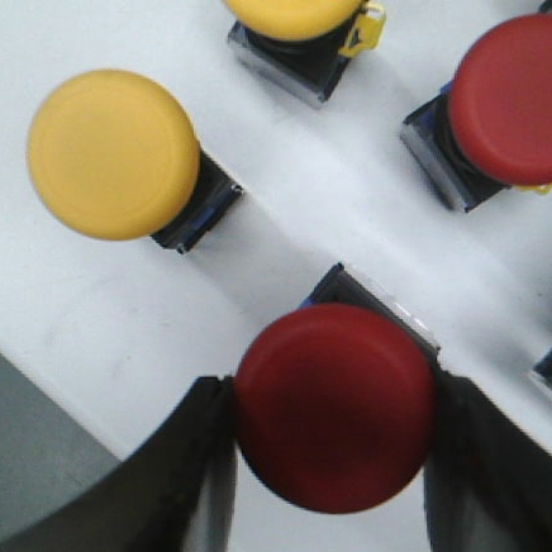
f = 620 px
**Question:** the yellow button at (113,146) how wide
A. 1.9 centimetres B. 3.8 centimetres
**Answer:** B

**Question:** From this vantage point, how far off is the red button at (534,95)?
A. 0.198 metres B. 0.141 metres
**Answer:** B

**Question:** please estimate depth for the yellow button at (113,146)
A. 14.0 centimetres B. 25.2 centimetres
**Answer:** A

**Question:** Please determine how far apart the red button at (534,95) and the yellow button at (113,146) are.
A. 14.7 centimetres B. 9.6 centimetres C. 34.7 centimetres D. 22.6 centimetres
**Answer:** B

